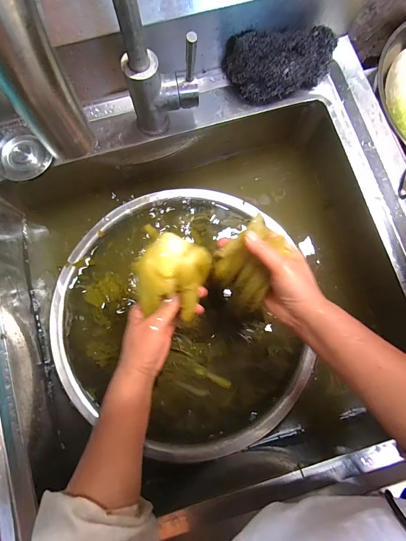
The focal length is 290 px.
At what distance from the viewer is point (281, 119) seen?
0.553 metres

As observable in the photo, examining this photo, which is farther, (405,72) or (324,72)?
(405,72)

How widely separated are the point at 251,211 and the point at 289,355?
0.266 meters

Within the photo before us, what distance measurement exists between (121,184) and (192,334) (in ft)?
1.012

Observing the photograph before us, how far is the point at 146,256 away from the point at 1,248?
307mm

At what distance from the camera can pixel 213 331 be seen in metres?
0.511

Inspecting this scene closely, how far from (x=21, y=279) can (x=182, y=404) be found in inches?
13.75

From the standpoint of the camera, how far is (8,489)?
36.4cm

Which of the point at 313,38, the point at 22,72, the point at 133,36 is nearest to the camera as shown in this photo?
the point at 22,72

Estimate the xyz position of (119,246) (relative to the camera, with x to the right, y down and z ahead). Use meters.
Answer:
(-0.153, -0.044, 0.535)

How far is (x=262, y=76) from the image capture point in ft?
1.370

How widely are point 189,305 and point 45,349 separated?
0.305 metres

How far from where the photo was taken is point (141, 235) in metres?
0.541

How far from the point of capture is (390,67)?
1.852ft

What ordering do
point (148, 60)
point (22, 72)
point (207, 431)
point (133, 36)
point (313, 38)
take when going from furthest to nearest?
point (207, 431)
point (313, 38)
point (148, 60)
point (133, 36)
point (22, 72)

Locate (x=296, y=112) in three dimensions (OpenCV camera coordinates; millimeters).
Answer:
(171, -287, 531)

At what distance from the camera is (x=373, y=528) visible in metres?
0.208

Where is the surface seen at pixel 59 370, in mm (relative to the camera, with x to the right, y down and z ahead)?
(-242, 168, 491)

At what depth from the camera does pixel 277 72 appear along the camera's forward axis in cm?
40.9

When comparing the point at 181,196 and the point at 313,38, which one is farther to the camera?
the point at 181,196

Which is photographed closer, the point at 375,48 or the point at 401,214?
the point at 401,214

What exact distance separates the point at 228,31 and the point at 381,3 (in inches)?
11.34

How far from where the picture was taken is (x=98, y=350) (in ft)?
1.630
